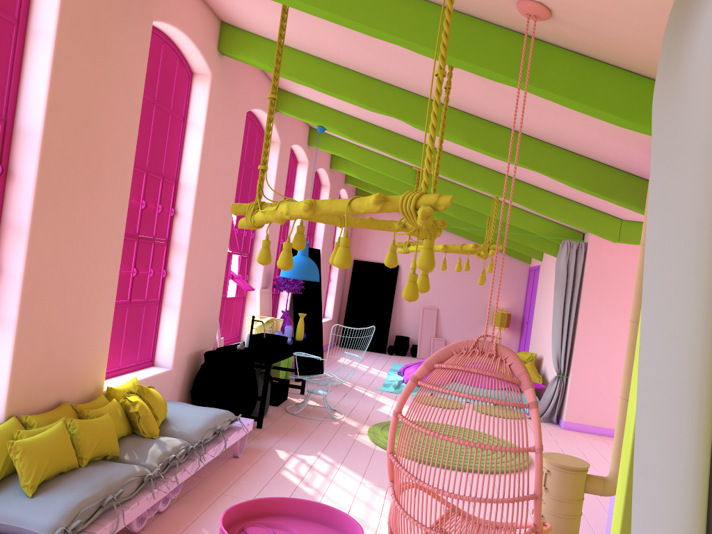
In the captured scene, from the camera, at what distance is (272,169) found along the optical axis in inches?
337

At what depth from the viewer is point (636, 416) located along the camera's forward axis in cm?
144

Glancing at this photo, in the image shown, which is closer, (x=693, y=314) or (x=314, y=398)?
(x=693, y=314)

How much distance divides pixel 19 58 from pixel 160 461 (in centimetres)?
269

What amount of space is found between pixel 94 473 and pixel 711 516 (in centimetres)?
330

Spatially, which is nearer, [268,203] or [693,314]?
[693,314]

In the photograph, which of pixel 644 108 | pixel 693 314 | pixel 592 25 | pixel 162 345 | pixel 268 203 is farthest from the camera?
pixel 162 345

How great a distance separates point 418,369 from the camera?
129 inches

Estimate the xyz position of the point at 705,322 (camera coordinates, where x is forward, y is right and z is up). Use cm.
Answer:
(134, 76, -10)

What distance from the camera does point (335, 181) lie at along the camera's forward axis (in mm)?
12755

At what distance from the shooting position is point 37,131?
3687 mm

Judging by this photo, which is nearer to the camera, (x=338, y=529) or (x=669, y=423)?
(x=669, y=423)

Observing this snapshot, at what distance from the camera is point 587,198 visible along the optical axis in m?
7.06

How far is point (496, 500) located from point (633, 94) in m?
2.38

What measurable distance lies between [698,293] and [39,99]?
369 cm

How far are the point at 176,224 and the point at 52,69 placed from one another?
2432mm

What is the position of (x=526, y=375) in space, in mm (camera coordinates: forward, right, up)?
(3042, 839, -502)

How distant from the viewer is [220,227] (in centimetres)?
673

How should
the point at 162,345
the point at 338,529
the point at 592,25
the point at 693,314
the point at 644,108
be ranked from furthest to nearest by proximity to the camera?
the point at 162,345 > the point at 338,529 > the point at 644,108 > the point at 592,25 > the point at 693,314

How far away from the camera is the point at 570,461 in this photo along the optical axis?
4.07 m

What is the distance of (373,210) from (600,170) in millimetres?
3114

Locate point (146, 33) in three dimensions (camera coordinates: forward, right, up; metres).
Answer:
(4.68, -1.59, 1.83)

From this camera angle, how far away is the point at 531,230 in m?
9.51
